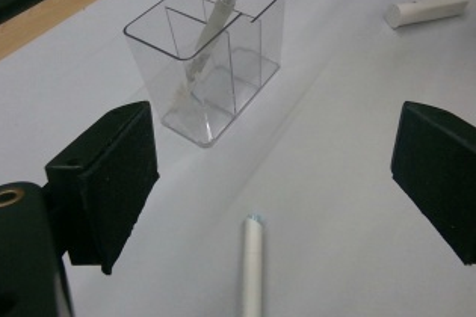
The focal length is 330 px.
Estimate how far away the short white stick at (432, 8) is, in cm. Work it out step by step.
Actual span ≈ 9.3 cm
Edges: (385, 18), (467, 2)
Span in pixels = √((467 − 385)² + (18 − 2)²) = 84 px
Depth = focal length × actual span / span in pixels = 330 × 9.3 / 84 = 36.5 cm
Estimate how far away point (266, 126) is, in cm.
29.8
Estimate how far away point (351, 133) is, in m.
0.289
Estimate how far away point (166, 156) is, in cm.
28.2
